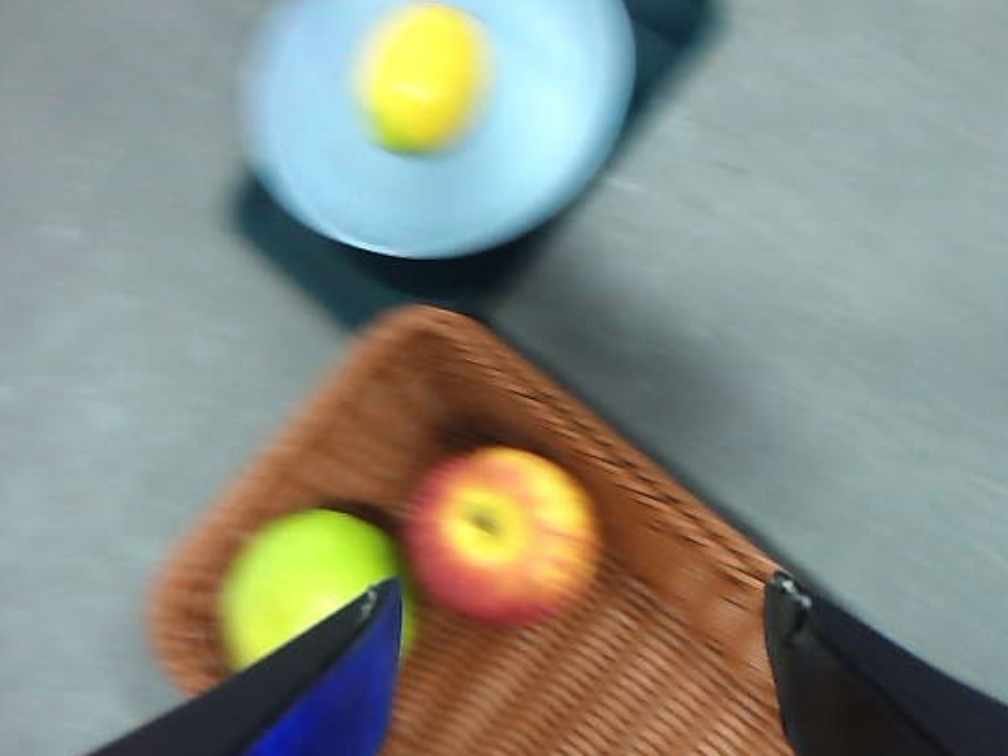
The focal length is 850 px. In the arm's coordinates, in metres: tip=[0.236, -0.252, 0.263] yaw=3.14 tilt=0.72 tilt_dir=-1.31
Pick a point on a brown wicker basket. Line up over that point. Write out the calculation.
Brown wicker basket: at (602, 740)
Where the gripper would land: (717, 678)
Gap right in the picture ≈ -0.051 m
Gap up in the picture ≈ -0.025 m
Picture right, in the arm's axes = (cos(yaw), sin(yaw)) = (cos(3.14), sin(3.14)) = (-1.000, 0.002)
Picture up, in the arm's axes = (-sin(yaw), cos(yaw)) = (-0.002, -1.000)
Move = gap right × picture right + gap up × picture up = -0.051 × (-1.000, 0.002) + (-0.025) × (-0.002, -1.000) = (0.051, 0.025) m
New position = tip + move = (0.236, -0.252) + (0.051, 0.025) = (0.287, -0.227) m
Distance to move = √(0.051² + 0.025²) = 0.057 m
Lined up to begin with (within 0.02 m)? 0.057 ≥ 0.02, so no
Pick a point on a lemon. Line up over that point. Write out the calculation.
Lemon: at (424, 66)
Where the gripper would land: (717, 678)
Gap right in the picture ≈ -0.119 m
Gap up in the picture ≈ 0.287 m
Picture right, in the arm's axes = (cos(yaw), sin(yaw)) = (cos(3.14), sin(3.14)) = (-1.000, 0.002)
Picture up, in the arm's axes = (-sin(yaw), cos(yaw)) = (-0.002, -1.000)
Move = gap right × picture right + gap up × picture up = -0.119 × (-1.000, 0.002) + 0.287 × (-0.002, -1.000) = (0.118, -0.287) m
New position = tip + move = (0.236, -0.252) + (0.118, -0.287) = (0.354, -0.539) m
Distance to move = √(0.118² + (-0.287)²) = 0.310 m
Lined up to begin with (within 0.02 m)? 0.310 ≥ 0.02, so no
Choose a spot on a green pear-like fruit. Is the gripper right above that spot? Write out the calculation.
Green pear-like fruit: at (312, 560)
Where the gripper would land: (717, 678)
Gap right in the picture ≈ -0.155 m
Gap up in the picture ≈ 0.046 m
Picture right, in the arm's axes = (cos(yaw), sin(yaw)) = (cos(3.14), sin(3.14)) = (-1.000, 0.002)
Picture up, in the arm's axes = (-sin(yaw), cos(yaw)) = (-0.002, -1.000)
Move = gap right × picture right + gap up × picture up = -0.155 × (-1.000, 0.002) + 0.046 × (-0.002, -1.000) = (0.155, -0.046) m
New position = tip + move = (0.236, -0.252) + (0.155, -0.046) = (0.391, -0.298) m
Distance to move = √(0.155² + (-0.046)²) = 0.162 m
Lined up (within 0.02 m)? 0.162 ≥ 0.02, so no
